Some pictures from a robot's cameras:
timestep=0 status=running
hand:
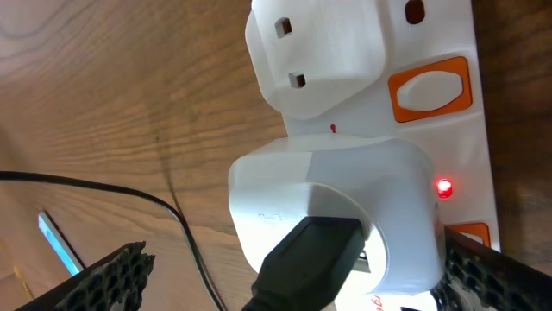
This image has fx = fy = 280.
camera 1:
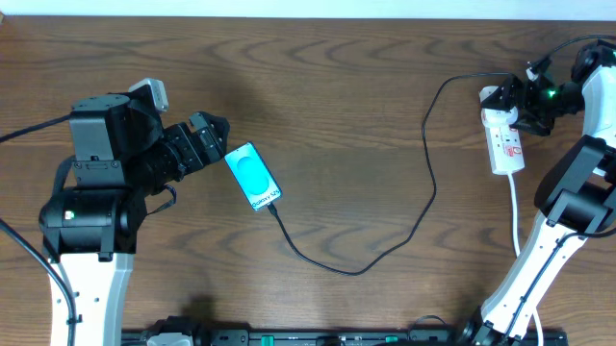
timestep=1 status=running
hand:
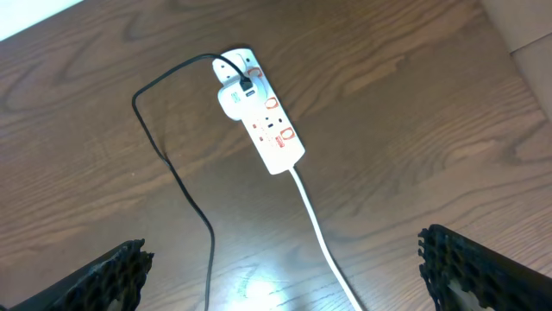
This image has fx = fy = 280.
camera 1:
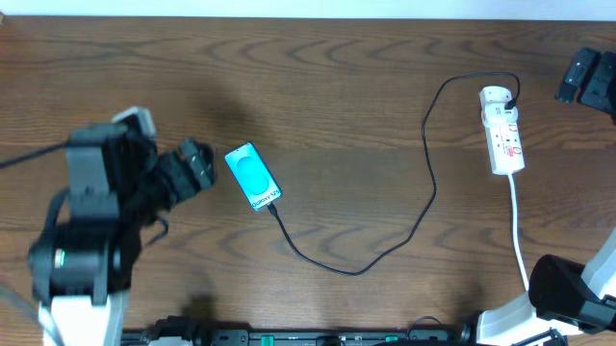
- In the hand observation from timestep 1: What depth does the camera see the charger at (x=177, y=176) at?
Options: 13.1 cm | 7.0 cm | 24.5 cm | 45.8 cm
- 45.8 cm
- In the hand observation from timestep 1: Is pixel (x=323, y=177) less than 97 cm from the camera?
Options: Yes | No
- Yes
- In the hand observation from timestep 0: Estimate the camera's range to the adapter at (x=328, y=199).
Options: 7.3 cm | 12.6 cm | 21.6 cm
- 7.3 cm
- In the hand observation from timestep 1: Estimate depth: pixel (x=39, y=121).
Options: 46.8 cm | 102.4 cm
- 46.8 cm
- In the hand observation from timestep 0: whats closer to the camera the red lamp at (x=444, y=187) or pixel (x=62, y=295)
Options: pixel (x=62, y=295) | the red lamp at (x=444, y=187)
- pixel (x=62, y=295)
